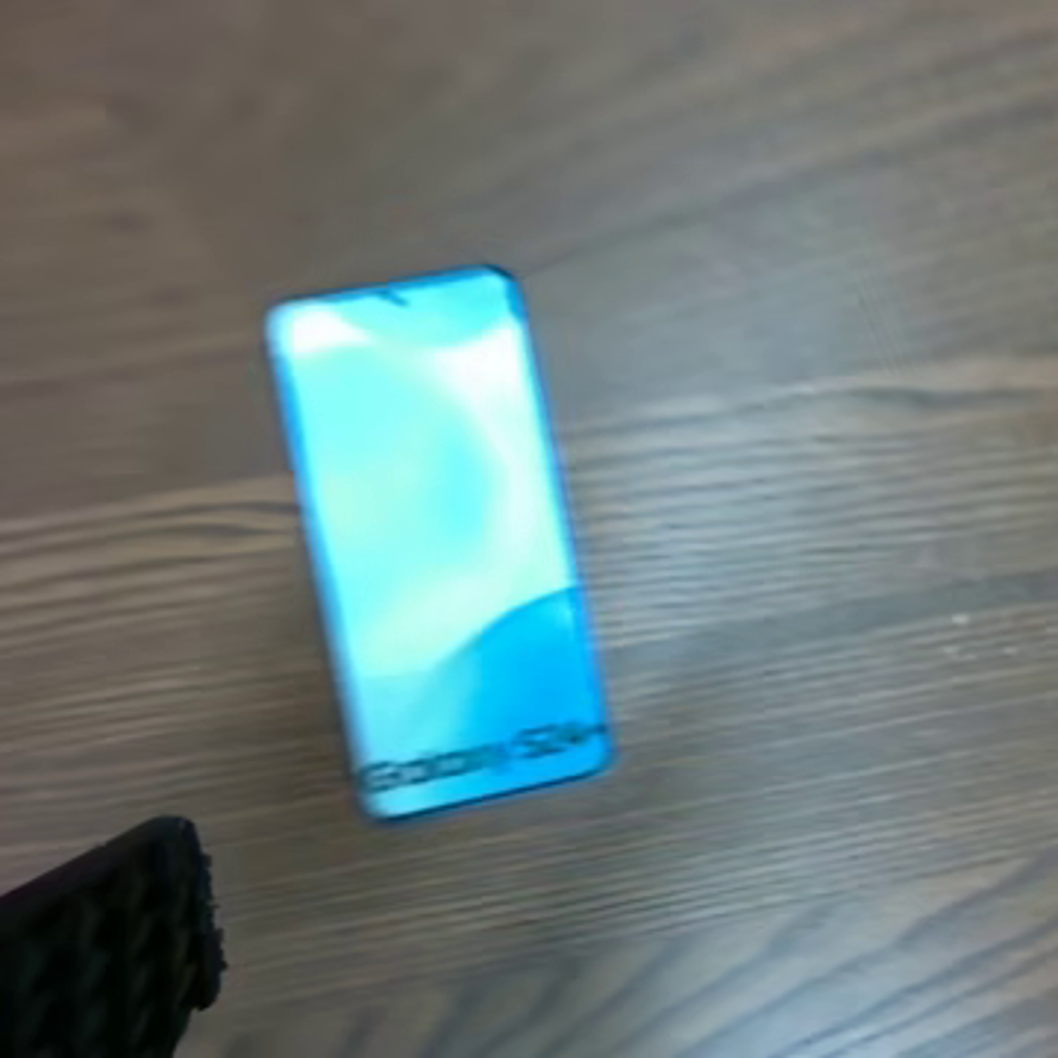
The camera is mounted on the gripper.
In reality, the phone located at x=430, y=483 is 7.6 centimetres wide.
The camera's distance to the phone located at x=430, y=483 comes out to 28.4 centimetres.
End to end, the phone located at x=430, y=483 spans about 15.5 centimetres.
